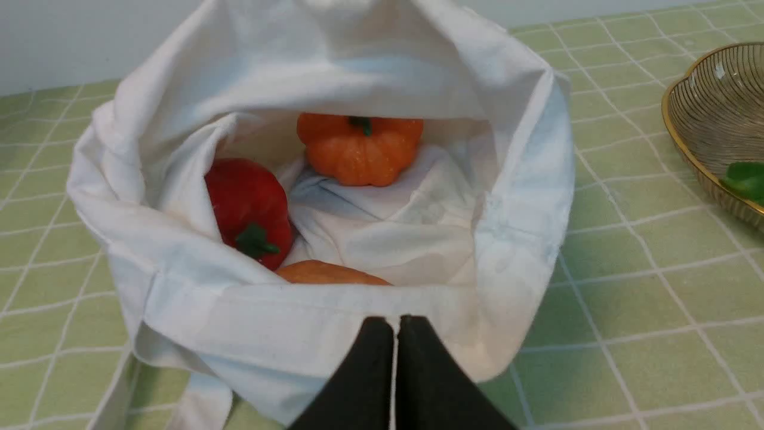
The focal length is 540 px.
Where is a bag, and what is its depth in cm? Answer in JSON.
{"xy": [455, 233], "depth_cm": 29.6}
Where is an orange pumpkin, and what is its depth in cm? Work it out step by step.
Position in the image: (362, 148)
Edges: (306, 148), (416, 154)
Size in pixels = √((416 − 306)² + (154 − 148)²) = 110 px
True size ≈ 5.8 cm
Distance = focal length × true size / size in pixels = 540 × 5.8 / 110 = 28.5 cm
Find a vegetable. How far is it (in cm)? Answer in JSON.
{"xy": [311, 270], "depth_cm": 26.0}
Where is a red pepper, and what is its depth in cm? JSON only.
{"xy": [248, 196], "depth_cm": 25.3}
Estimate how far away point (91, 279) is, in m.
0.32
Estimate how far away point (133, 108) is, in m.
0.20
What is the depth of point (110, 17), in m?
0.47
